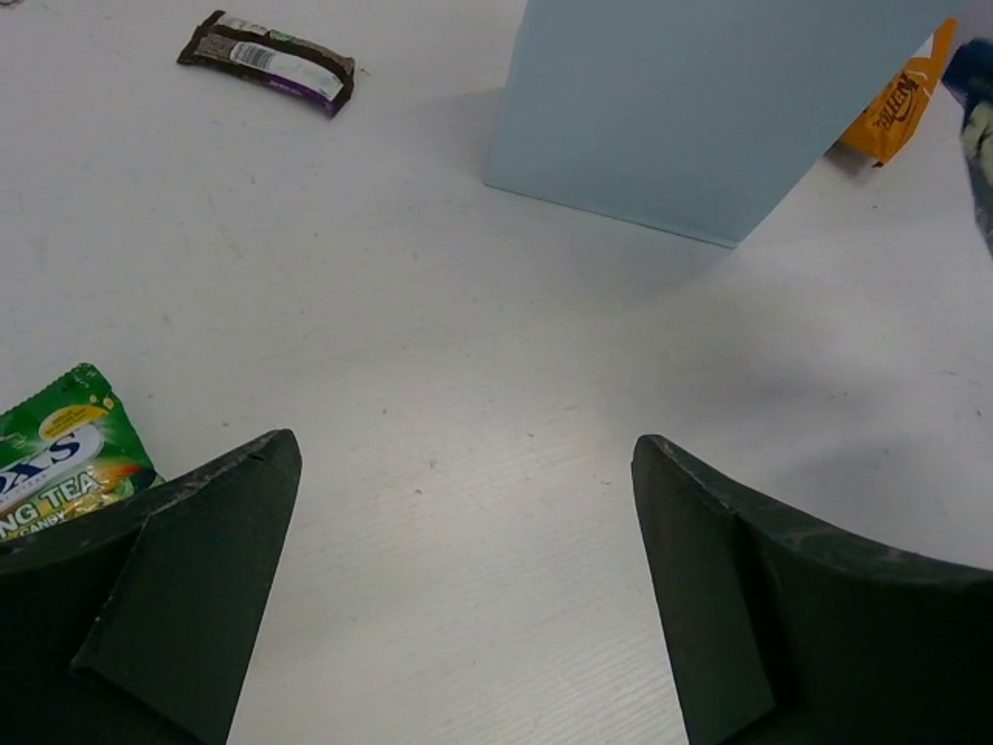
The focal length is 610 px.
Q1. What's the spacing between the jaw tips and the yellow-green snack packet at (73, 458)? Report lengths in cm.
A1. 26.6

